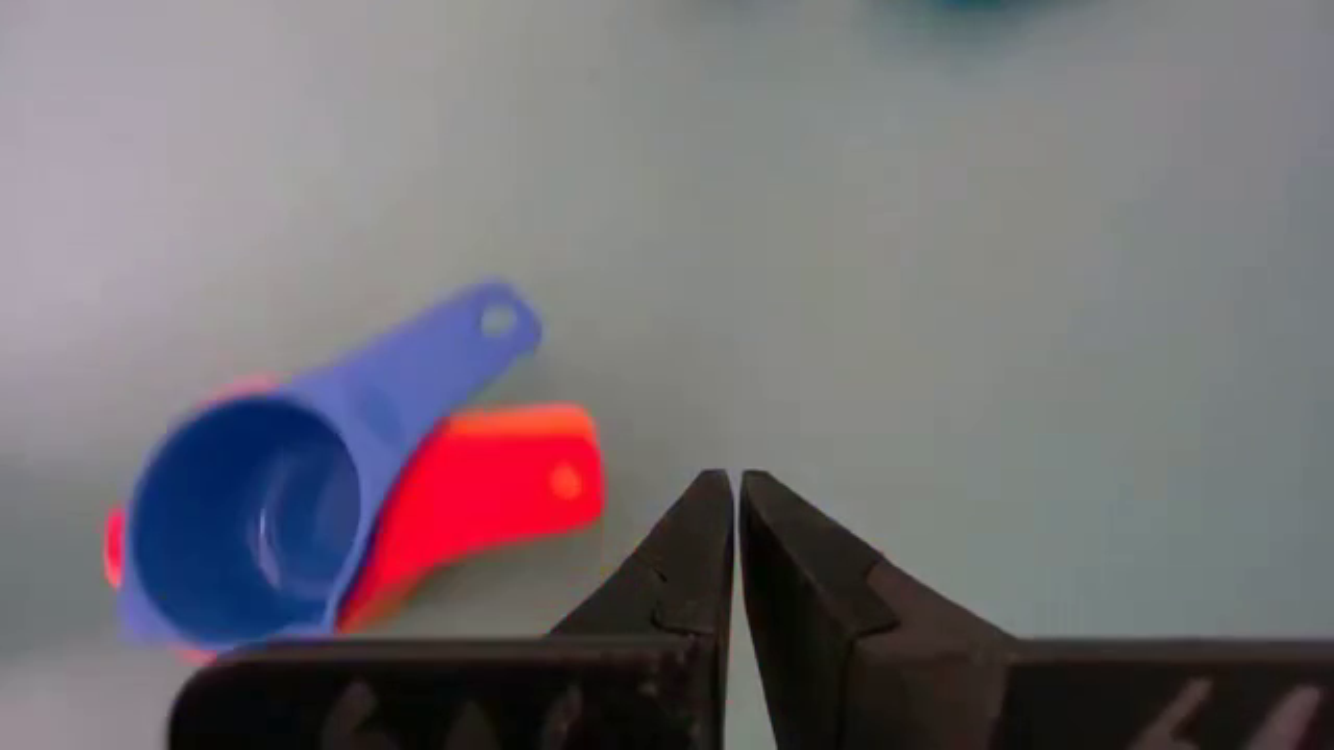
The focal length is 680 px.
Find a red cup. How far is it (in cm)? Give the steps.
Location: (490, 480)
Opposite edges: (425, 437), (477, 551)
Size in the image = √((477 - 425)² + (551 - 437)²) = 125 px
True size ≈ 3.6 cm
Depth = focal length × true size / size in the image = 680 × 3.6 / 125 = 19.6 cm
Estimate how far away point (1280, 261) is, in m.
0.23
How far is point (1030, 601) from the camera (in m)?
0.22
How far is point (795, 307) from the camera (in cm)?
24.6
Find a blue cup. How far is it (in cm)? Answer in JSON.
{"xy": [249, 511], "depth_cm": 22.3}
